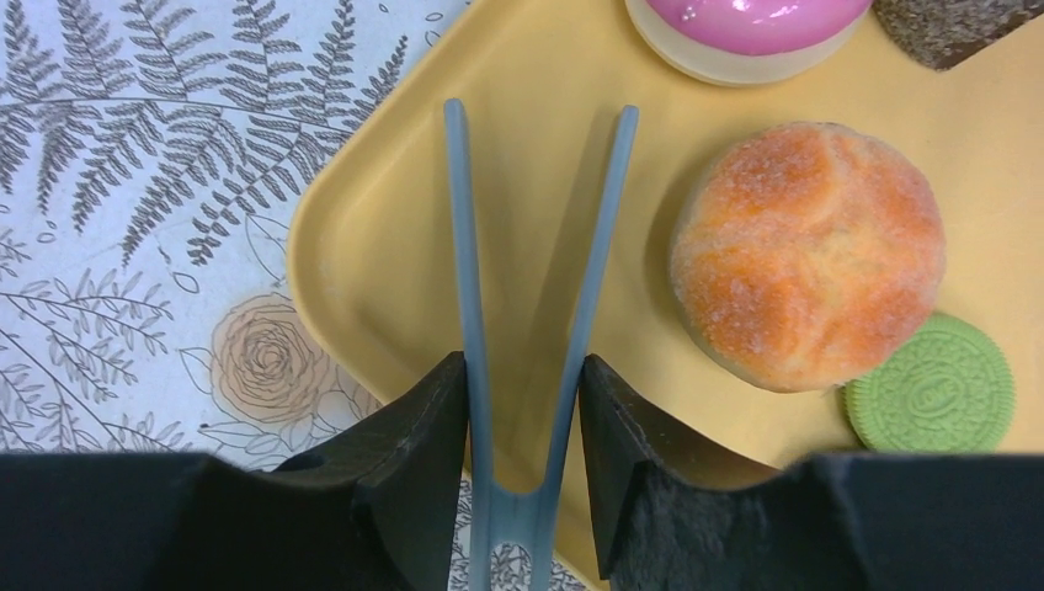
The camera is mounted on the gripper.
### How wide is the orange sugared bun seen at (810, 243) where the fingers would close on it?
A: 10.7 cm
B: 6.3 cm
B

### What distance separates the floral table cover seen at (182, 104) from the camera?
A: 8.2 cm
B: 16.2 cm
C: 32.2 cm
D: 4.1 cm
B

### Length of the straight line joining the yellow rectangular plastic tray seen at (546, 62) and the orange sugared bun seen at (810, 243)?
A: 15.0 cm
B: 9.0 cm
B

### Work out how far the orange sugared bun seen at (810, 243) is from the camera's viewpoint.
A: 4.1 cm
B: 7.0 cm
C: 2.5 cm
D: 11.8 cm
D

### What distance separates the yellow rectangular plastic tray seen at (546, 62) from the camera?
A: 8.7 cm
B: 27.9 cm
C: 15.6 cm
C

